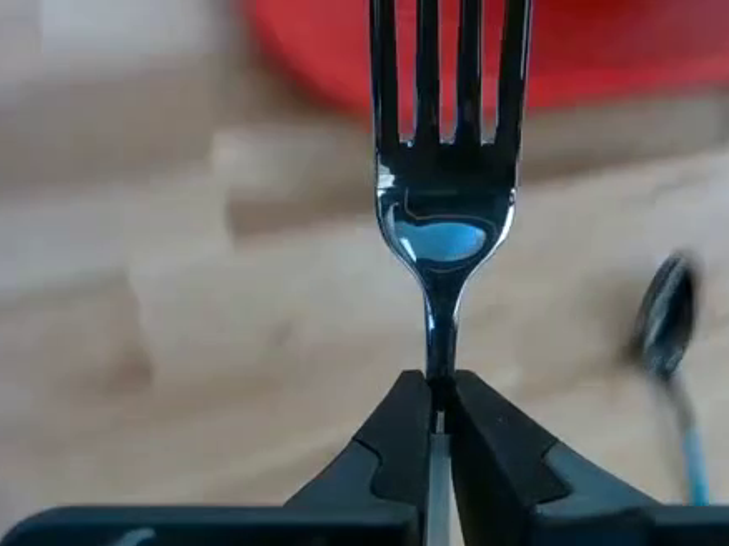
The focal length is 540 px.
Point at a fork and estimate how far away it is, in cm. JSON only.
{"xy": [446, 182], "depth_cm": 9.8}
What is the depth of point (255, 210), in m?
0.218
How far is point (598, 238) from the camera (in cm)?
27.9
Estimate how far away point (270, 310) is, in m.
0.219
